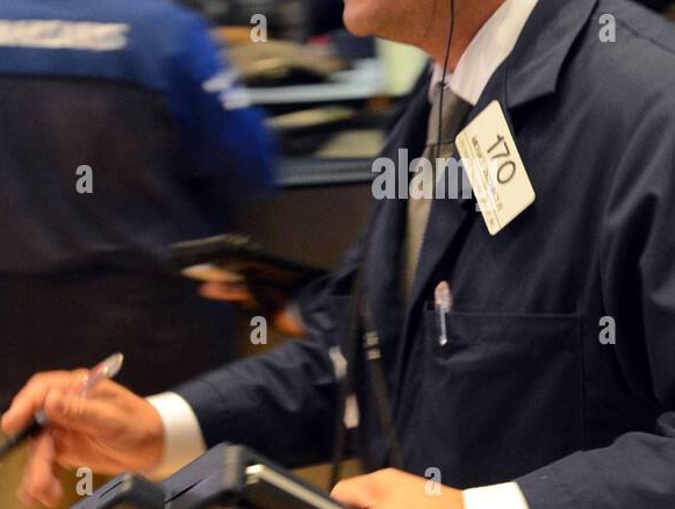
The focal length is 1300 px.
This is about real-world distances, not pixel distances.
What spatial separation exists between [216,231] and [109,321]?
0.91 ft

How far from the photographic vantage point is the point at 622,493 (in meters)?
0.98

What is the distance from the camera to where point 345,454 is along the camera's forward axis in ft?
4.78

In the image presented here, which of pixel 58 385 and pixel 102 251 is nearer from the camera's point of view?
pixel 58 385

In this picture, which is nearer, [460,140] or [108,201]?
[460,140]

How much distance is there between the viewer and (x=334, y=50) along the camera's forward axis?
3.87 metres

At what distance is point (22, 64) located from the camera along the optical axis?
246cm

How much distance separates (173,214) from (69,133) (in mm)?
250

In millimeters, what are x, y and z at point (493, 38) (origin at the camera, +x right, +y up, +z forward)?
(152, 211, 1259)

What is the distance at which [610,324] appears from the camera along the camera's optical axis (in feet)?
3.56

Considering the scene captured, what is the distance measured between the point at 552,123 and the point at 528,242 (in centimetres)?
11

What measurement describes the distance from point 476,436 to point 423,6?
426 millimetres

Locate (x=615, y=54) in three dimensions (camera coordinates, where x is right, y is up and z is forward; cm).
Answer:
(25, 18, 115)

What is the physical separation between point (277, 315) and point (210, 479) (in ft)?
2.61

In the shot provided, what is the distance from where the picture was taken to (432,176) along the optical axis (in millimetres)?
1310

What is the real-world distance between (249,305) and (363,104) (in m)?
1.63

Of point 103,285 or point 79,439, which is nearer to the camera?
point 79,439

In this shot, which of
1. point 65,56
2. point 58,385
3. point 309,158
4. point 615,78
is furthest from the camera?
point 309,158

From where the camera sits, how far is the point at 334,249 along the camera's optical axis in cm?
282

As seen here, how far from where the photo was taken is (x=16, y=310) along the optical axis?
8.47 feet

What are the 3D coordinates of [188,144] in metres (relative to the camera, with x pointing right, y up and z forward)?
(-0.28, 0.21, 2.50)

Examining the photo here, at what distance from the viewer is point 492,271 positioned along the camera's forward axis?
1174mm

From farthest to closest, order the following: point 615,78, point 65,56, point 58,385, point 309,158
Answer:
point 309,158, point 65,56, point 58,385, point 615,78
